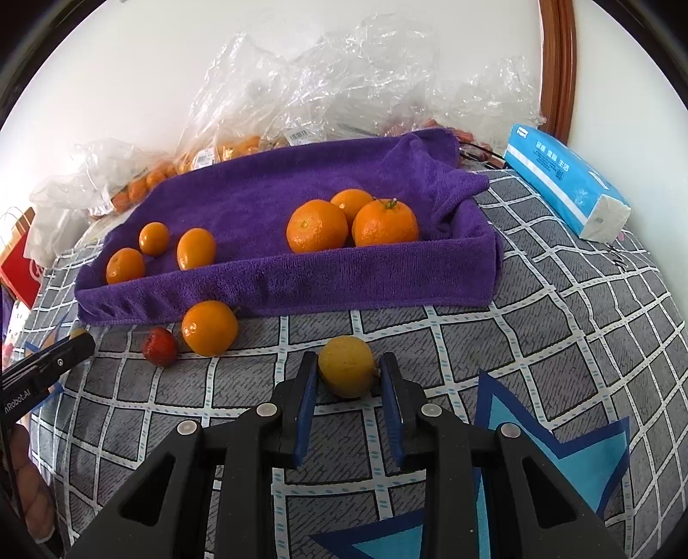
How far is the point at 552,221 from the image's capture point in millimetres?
182

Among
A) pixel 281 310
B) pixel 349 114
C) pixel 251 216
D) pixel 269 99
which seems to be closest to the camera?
pixel 281 310

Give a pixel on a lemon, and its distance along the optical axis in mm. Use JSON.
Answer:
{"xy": [346, 372], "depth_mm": 105}

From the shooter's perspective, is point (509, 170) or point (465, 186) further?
point (509, 170)

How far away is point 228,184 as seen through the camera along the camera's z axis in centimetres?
27.3

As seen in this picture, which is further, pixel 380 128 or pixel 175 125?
pixel 175 125

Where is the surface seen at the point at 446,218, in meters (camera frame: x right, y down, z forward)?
(0.069, -0.053, 0.174)

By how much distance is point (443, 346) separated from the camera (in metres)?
0.13

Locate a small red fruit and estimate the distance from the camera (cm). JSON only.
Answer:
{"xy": [160, 346], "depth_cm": 12.5}

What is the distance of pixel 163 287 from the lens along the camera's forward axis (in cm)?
13.5

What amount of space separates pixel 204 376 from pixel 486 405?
0.15 metres

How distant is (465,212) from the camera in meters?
0.16

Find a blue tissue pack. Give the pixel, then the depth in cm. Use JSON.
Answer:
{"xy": [563, 181], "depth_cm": 17.7}

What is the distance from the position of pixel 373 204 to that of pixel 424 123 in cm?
23.1

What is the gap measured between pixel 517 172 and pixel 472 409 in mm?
287

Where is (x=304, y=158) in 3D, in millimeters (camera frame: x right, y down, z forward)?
(-51, -153, 272)

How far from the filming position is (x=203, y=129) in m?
0.31

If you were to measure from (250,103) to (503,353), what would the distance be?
437 mm

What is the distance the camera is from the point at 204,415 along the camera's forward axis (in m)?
0.11

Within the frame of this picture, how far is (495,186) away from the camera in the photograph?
0.766 feet
